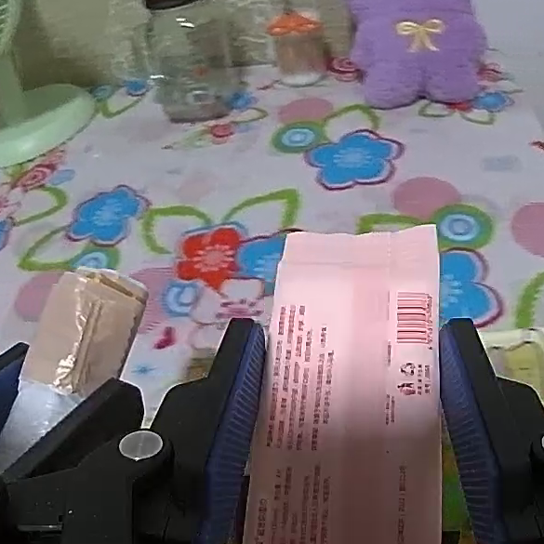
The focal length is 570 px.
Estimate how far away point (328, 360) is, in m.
0.118
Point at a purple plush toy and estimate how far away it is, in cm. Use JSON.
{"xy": [418, 38], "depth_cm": 53.7}
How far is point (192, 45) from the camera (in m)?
0.536
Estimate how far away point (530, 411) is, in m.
0.087
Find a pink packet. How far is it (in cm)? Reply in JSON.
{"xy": [341, 537], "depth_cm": 9.6}
